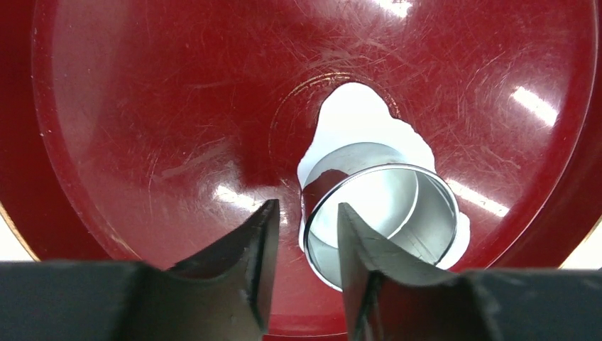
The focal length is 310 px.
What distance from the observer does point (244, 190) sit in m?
0.169

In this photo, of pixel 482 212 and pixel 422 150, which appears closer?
pixel 422 150

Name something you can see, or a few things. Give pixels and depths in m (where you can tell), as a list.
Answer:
- metal ring (334, 170)
- round plate (142, 107): 0.147 m

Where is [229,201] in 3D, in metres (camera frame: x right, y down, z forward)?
(-0.043, 0.017, 0.171)

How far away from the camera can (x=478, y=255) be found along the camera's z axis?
0.203 m

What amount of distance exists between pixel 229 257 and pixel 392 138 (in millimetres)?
112

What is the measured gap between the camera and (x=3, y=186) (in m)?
0.126

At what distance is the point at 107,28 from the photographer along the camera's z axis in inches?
5.21

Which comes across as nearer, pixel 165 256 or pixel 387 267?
pixel 387 267

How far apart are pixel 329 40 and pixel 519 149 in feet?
0.417

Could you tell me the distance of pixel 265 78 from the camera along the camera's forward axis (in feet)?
0.483

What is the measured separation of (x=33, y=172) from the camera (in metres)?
0.138

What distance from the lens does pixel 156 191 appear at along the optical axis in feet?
0.538

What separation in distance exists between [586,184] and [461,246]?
0.077 metres

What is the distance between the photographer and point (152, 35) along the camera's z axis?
0.443 ft

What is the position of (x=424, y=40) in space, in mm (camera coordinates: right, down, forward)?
(57, -63, 147)

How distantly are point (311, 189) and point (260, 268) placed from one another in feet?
0.201

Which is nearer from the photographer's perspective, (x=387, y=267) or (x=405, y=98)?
(x=387, y=267)
